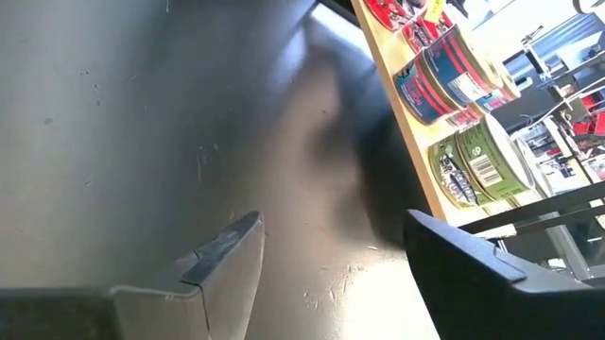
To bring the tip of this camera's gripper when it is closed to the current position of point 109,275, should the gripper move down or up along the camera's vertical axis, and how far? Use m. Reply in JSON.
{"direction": "down", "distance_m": 0.029}

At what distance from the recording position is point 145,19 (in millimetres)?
220

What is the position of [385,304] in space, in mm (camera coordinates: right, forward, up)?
(64, 250, -109)

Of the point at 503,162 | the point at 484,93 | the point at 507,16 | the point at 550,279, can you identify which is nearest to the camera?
the point at 550,279

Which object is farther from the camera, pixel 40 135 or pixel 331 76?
pixel 331 76

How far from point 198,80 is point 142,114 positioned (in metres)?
0.06

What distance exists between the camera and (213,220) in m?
0.18

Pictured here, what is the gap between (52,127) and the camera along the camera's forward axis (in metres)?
0.15

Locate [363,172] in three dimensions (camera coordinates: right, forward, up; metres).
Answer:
(0.058, 0.318, -0.001)

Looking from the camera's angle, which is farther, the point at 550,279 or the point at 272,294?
the point at 272,294

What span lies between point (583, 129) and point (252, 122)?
130.26 inches

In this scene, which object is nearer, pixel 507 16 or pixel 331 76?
pixel 331 76

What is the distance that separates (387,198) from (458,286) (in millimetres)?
258

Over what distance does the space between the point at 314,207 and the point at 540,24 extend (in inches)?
135.27

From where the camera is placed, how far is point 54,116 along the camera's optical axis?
15.3 cm

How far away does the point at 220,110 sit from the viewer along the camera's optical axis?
228 millimetres

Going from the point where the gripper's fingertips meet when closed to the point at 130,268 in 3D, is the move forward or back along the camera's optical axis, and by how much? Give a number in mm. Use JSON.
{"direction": "forward", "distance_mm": 36}

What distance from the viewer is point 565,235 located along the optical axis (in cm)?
242.1

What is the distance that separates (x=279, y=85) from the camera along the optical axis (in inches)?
11.43

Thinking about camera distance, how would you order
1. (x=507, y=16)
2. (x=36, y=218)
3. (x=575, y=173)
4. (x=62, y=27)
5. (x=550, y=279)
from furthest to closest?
(x=507, y=16)
(x=575, y=173)
(x=62, y=27)
(x=36, y=218)
(x=550, y=279)

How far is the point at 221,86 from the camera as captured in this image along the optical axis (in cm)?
24.0

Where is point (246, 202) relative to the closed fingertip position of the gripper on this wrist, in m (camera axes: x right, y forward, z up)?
(-0.052, 0.097, -0.003)

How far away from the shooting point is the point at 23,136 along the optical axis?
0.14m

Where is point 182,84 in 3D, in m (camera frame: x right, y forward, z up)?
(-0.088, 0.216, 0.061)

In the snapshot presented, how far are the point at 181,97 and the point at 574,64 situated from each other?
349.7 centimetres

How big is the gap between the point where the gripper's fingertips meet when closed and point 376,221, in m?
0.20

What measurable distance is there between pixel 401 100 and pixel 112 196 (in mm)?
306
